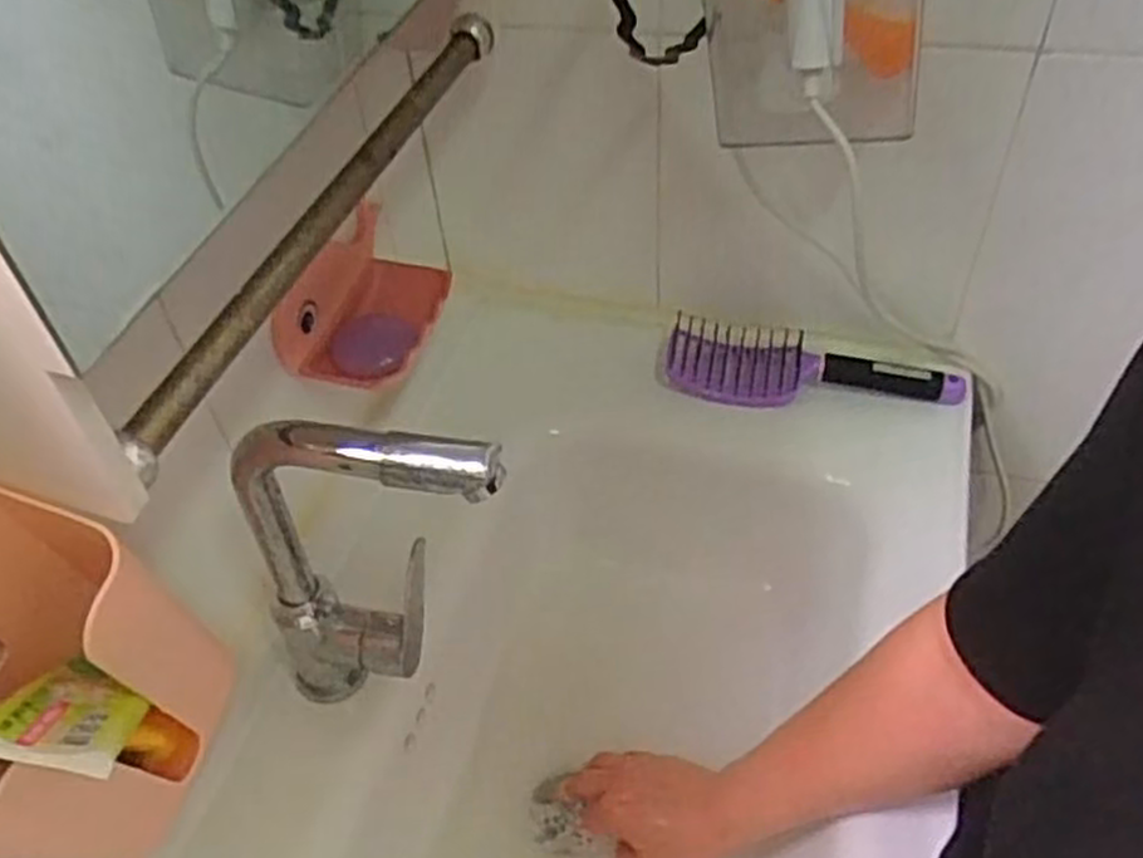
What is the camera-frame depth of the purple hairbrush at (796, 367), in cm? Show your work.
Edge pixels: (661, 353), (967, 398)
Real size across the view ≈ 26.3 cm
Apparent size = √((967 - 661)² + (398 - 353)²) = 309 px
Focal length ≈ 930 px
Distance from the camera = focal length · real size / apparent size = 930 · 26.3 / 309 = 79.2 cm
